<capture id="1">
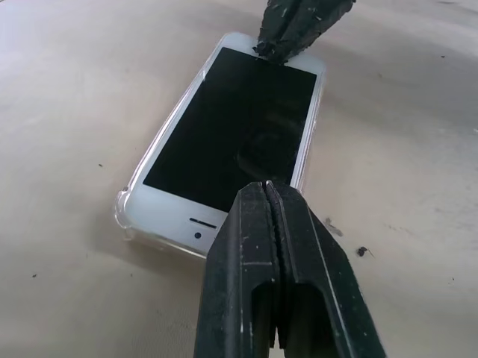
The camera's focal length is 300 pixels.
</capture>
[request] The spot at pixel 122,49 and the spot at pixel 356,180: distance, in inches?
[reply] 5.2
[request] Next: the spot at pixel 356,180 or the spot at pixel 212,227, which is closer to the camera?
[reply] spot at pixel 212,227
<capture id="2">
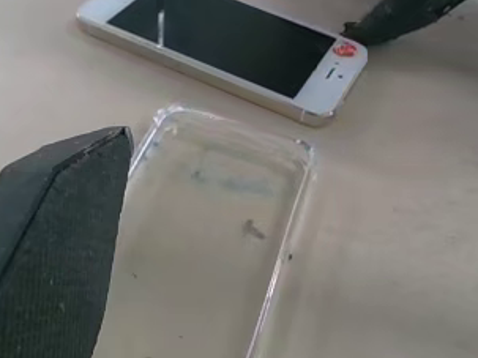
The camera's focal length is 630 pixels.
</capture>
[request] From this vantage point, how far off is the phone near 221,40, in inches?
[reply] 10.3
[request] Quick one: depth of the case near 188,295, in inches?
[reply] 7.3
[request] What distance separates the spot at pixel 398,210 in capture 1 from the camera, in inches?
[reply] 4.6
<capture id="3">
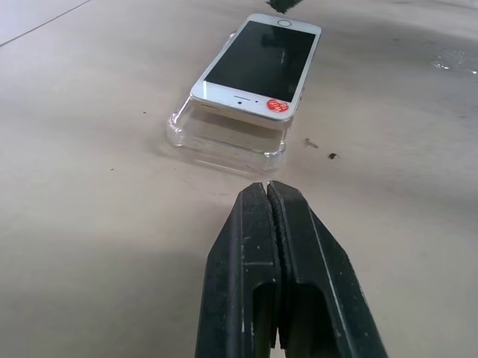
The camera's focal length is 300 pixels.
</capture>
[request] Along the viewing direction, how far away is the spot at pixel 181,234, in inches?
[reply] 4.2
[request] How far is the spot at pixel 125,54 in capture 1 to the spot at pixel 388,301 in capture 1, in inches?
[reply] 6.2
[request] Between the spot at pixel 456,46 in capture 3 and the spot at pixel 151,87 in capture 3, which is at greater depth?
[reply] spot at pixel 456,46 in capture 3
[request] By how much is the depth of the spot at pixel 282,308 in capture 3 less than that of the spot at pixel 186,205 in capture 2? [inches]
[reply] 5.7
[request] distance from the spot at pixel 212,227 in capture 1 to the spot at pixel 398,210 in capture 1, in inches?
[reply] 3.0
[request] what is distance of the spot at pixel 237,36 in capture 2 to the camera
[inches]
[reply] 10.4
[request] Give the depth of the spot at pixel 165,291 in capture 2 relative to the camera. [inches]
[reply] 7.3
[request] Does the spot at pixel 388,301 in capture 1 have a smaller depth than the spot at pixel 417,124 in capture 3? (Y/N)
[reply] Y
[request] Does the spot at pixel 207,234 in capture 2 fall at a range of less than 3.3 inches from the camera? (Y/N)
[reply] N
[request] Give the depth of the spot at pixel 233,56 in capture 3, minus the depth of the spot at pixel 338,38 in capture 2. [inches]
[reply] -3.8
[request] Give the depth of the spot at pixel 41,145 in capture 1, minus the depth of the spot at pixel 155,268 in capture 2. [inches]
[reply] -3.1
